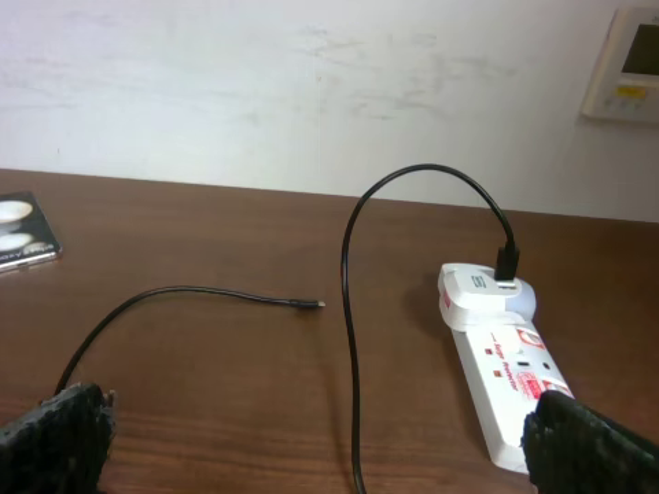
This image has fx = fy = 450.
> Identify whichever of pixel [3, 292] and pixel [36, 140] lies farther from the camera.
Pixel [36, 140].
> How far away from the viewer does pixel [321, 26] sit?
51.7 centimetres.
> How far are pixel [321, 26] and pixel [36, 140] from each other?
40.7 centimetres.
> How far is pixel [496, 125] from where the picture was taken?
57.5 centimetres.
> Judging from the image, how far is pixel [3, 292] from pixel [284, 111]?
36.3 centimetres.
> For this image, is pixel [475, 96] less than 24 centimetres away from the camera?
Nope.
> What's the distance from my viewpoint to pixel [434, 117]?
57.0 centimetres.
